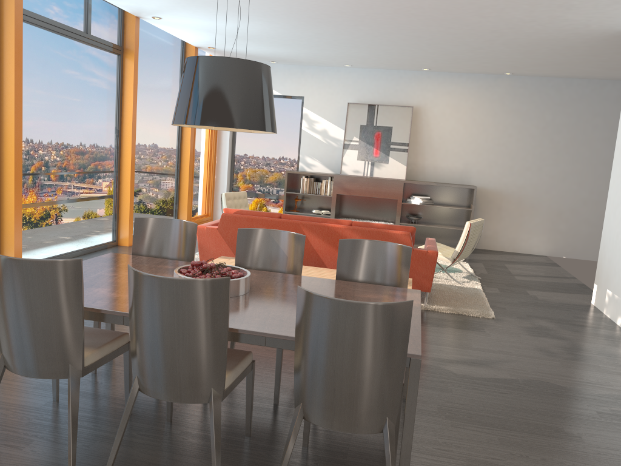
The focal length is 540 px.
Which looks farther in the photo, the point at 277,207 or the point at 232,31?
the point at 277,207

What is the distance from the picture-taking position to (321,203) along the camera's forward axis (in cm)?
1032

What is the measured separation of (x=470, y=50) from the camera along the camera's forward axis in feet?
25.4

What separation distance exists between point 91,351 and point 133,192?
5.36 metres

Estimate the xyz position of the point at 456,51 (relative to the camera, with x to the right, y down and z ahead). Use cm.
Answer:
(214, -259, 790)

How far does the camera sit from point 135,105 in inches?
293

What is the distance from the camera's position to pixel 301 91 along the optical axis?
10298 millimetres

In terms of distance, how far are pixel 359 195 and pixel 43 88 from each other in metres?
5.41

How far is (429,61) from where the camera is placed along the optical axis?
29.0 feet

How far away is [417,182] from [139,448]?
24.6ft

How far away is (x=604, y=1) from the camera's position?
5.10m

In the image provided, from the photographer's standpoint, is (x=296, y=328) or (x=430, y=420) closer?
(x=296, y=328)

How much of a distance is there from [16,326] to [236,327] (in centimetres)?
99

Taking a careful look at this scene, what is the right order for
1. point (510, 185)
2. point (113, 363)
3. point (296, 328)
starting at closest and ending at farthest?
1. point (296, 328)
2. point (113, 363)
3. point (510, 185)

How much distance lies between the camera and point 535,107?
9.51 meters

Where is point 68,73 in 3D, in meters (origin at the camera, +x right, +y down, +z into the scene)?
(-2.83, -1.82, 6.30)

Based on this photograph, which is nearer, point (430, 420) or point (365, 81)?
point (430, 420)

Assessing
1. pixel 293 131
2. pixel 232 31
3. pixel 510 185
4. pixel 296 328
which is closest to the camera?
pixel 296 328

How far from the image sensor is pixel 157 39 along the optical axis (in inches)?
325

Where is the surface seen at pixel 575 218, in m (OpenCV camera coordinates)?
(4.74, -0.17, 9.60)

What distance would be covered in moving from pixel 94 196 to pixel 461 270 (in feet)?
16.6

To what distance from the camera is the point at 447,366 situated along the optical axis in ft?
13.3

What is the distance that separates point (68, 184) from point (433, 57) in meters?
5.69
